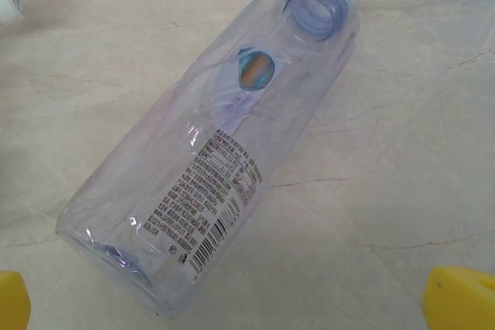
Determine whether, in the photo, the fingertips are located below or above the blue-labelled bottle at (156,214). below
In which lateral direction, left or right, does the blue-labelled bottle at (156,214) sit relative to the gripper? left
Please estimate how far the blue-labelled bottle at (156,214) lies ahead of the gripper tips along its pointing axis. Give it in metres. 0.032
